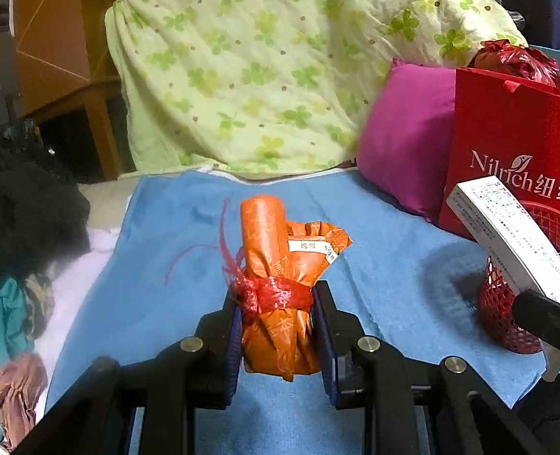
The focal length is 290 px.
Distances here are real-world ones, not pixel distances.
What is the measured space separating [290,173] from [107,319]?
2.241 ft

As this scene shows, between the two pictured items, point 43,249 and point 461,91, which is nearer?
point 461,91

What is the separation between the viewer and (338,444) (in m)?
0.24

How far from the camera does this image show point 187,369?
0.230 ft

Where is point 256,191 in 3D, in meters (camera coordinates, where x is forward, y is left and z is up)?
(0.803, 0.064, 0.098)

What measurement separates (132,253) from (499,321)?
27.90 inches

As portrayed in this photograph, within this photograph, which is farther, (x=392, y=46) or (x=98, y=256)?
(x=392, y=46)

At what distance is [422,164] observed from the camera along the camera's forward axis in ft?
1.80

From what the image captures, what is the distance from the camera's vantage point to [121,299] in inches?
19.14

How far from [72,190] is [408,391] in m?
0.90

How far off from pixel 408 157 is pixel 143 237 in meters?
0.64

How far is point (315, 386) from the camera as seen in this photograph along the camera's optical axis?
0.32 m

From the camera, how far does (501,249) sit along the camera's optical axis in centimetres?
11.3

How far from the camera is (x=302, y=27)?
899mm

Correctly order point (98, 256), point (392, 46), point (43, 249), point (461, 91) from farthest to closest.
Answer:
point (392, 46), point (98, 256), point (43, 249), point (461, 91)

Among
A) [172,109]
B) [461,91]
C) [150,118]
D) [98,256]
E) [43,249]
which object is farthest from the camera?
[150,118]

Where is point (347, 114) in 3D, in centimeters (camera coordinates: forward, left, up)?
(99.3, -24.9, 41.2)

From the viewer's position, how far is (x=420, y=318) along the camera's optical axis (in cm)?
37.0

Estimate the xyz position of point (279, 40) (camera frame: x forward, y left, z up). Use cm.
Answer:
(92.3, 0.0, 68.8)

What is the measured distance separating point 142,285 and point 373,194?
0.58 metres

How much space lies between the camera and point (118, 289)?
51.0 centimetres

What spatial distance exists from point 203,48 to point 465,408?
3.796 feet

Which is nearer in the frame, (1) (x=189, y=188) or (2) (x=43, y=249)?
(2) (x=43, y=249)
